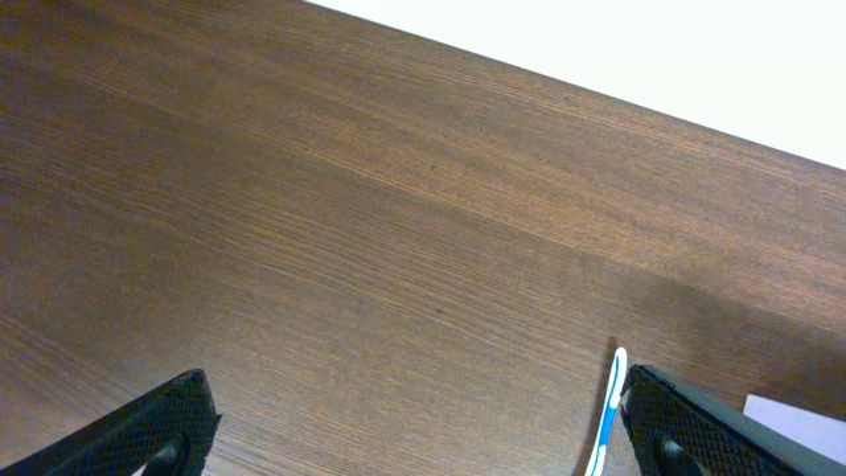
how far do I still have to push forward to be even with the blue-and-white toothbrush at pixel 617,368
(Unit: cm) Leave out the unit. 20.8
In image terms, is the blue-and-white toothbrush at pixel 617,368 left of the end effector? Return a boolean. false
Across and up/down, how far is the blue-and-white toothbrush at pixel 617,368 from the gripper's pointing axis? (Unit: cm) 16.4 right; 18.6 down
